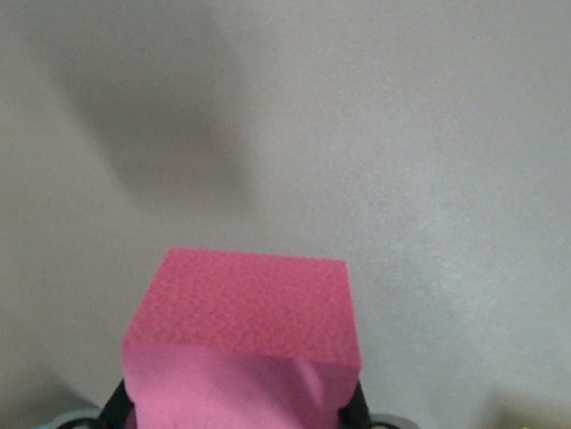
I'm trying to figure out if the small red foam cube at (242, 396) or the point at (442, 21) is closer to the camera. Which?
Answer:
That would be the small red foam cube at (242, 396).
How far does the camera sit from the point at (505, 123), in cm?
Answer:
That's 27.3 centimeters.
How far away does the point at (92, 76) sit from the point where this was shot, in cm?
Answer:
It's 26.3 centimeters away.
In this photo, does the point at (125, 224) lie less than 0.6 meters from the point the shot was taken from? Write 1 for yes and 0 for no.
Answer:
1
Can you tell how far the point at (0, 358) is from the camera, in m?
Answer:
Its depth is about 0.320 meters.
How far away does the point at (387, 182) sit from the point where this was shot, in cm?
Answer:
Looks like 28.4 centimeters.
